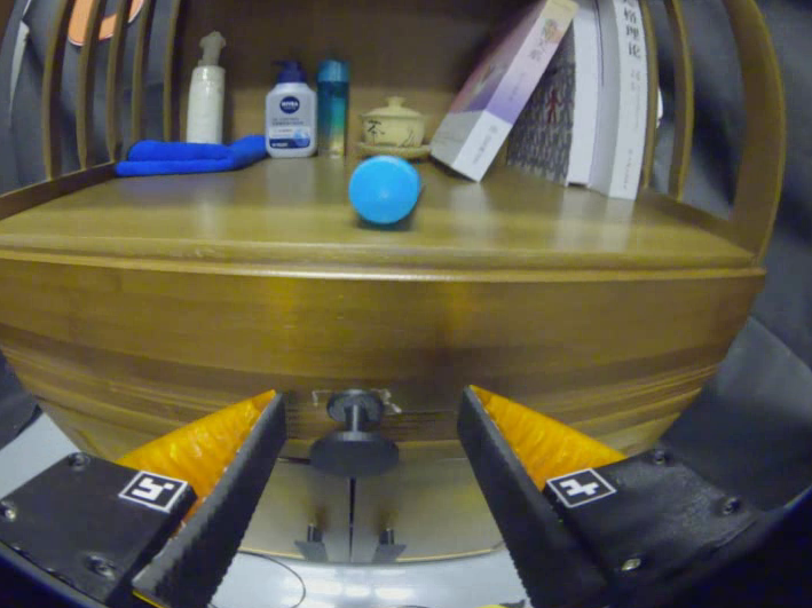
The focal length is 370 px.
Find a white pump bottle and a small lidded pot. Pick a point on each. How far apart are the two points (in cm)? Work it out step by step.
White pump bottle: pixel (206, 101), depth ≈ 37.2 cm
Small lidded pot: pixel (393, 124), depth ≈ 37.2 cm
Offset in the image plane ≈ 22.5 cm
Depth offset = 37.2 − 37.2 = 0.0 cm
Total distance = √(offset in the image plane² + depth offset²) = √(22.5² + 0.0²) = 22.5 cm
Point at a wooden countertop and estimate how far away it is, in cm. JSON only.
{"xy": [203, 226], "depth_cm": 15.5}
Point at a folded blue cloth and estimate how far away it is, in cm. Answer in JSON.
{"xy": [187, 157], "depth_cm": 31.2}
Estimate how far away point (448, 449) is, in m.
0.16
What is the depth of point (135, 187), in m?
0.25
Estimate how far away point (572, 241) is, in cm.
15.2
